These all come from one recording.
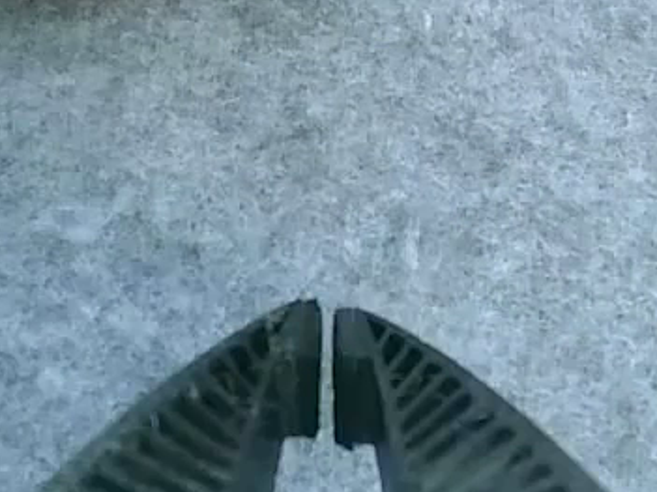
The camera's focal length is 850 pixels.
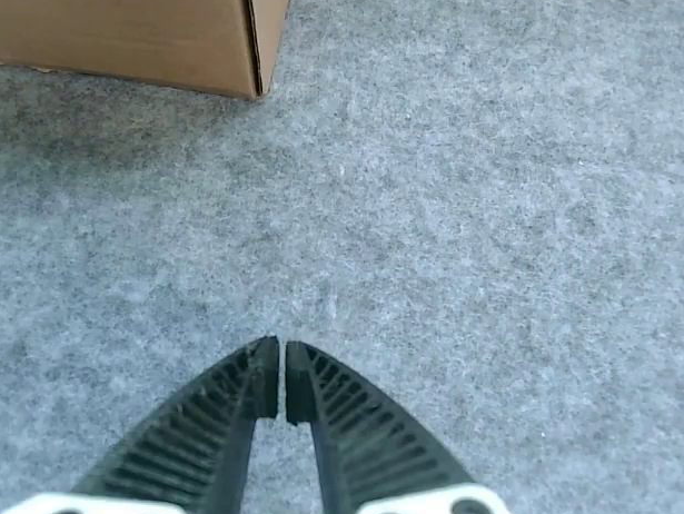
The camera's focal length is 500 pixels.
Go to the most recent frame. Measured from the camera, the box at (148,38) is 0.16 metres away.
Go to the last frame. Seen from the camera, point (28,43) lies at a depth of 0.17 metres.
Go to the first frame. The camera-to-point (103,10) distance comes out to 0.18 metres.
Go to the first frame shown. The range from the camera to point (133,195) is 0.17 metres.
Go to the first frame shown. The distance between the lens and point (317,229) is 0.17 metres.
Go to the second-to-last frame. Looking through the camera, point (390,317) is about 0.16 metres away.
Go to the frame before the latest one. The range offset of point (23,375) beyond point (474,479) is 0.07 metres.
